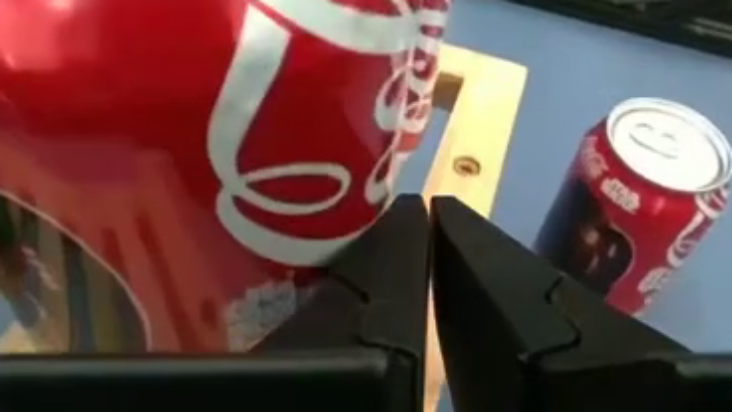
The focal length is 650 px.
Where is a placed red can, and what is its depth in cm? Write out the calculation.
Location: (641, 202)
Edge pixels: (577, 154), (699, 239)
Size in pixels = sqrt((699 - 577)^2 + (239 - 154)^2) = 149 px
Real size: about 6.2 cm
Distance from the camera = focal length * real size / size in pixels = 650 * 6.2 / 149 = 27.0 cm
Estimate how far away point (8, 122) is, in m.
0.062
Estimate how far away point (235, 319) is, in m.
0.085
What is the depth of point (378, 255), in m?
0.080
